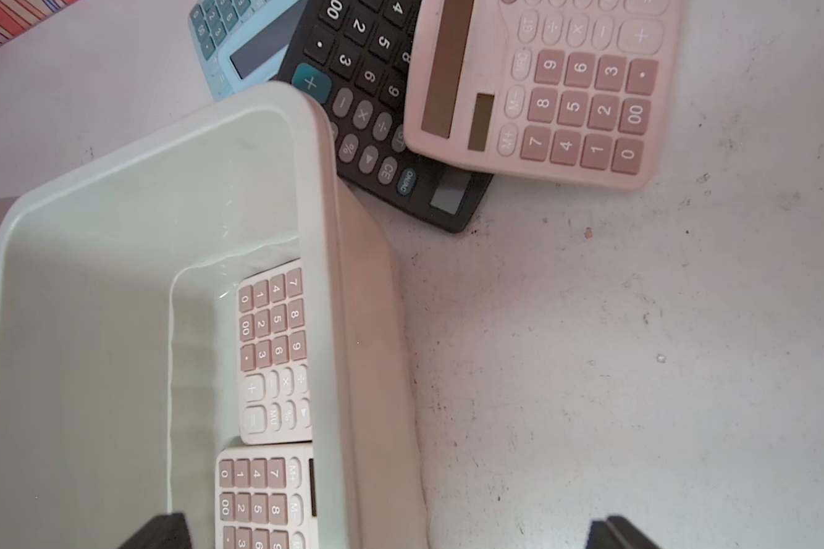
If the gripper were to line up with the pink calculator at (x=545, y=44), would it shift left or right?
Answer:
Looks like right.
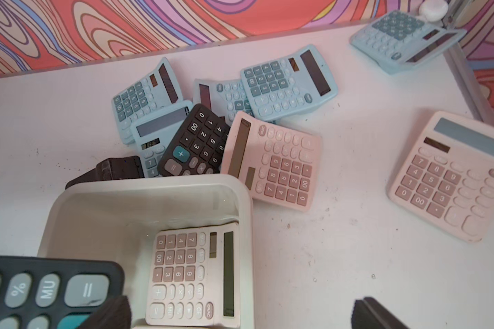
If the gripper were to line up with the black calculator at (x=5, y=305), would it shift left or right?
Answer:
Looks like left.
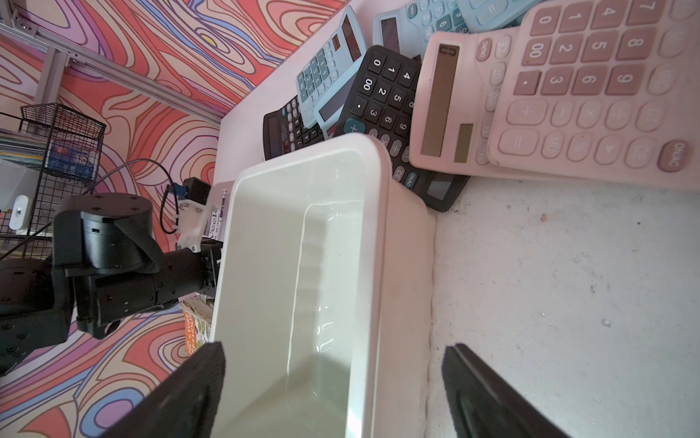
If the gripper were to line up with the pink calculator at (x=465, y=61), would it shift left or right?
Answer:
Looks like right.
